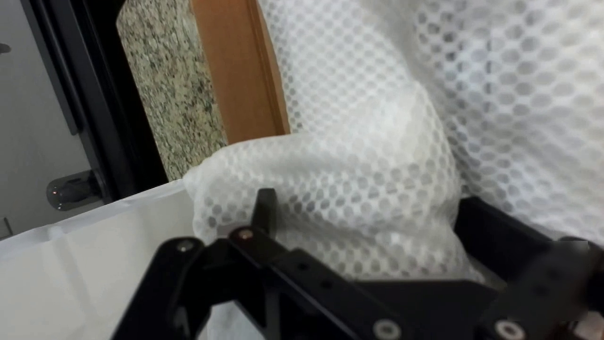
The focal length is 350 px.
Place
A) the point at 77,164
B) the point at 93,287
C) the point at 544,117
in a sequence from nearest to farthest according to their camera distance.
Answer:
the point at 544,117, the point at 93,287, the point at 77,164

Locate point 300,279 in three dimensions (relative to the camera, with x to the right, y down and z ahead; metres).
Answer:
(-0.001, 0.028, 0.088)

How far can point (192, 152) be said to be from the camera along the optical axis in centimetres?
39.7

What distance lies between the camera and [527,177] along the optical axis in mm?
127

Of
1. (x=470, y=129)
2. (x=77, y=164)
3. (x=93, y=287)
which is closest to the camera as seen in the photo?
(x=470, y=129)

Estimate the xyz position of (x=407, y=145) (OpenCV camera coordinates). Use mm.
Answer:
(40, -10, 135)

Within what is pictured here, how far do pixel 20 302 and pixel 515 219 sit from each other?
304 millimetres

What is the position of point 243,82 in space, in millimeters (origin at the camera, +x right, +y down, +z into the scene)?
(-36, -53, 208)

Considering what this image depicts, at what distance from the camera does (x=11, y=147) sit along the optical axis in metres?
1.222

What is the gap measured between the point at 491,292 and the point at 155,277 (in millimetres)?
90

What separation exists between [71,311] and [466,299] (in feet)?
0.917

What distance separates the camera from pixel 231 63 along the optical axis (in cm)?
20.9

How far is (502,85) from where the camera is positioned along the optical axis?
0.393 ft

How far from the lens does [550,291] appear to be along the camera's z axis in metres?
0.085

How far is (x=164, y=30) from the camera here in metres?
0.354

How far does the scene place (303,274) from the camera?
0.090 metres

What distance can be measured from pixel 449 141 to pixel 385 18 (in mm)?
57

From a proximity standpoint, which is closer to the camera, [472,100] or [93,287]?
[472,100]

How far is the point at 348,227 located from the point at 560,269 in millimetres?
70

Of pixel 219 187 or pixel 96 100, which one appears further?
pixel 96 100

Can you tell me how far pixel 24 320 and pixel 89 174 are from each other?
1268 millimetres

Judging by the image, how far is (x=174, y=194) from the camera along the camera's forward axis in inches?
12.31
